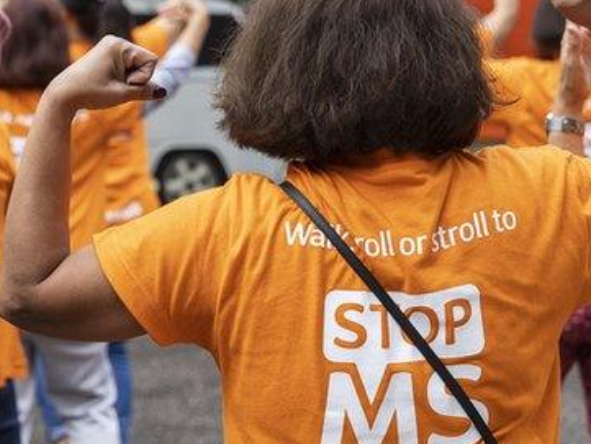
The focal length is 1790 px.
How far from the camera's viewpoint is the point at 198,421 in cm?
795

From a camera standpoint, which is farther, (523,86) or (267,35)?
(523,86)

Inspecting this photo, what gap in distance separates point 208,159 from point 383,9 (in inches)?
502

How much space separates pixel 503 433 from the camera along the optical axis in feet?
7.54

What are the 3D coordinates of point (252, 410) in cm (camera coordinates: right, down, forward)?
(-5, 24, 228)

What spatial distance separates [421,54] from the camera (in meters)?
2.22

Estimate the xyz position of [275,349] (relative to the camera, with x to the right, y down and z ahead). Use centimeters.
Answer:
(-2, 16, 224)

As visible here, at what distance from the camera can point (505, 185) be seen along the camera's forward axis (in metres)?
2.29

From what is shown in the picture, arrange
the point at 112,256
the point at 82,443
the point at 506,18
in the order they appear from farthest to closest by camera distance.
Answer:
1. the point at 82,443
2. the point at 506,18
3. the point at 112,256

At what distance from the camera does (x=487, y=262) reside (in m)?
2.26

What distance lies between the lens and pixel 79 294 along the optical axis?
2199 mm

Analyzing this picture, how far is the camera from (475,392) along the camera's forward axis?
227cm

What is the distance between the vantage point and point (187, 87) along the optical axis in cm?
1475

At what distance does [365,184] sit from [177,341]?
31cm

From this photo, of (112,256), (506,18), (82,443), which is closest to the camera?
(112,256)

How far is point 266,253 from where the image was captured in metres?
2.21

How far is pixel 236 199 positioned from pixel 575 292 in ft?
1.54

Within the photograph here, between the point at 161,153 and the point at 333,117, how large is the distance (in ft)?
41.2

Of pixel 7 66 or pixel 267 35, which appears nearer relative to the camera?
pixel 267 35

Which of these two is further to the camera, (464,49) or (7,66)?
(7,66)

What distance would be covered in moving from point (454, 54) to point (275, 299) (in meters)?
0.38

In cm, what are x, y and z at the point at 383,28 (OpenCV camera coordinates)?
(11, -24, 221)

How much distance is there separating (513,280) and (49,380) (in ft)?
11.2
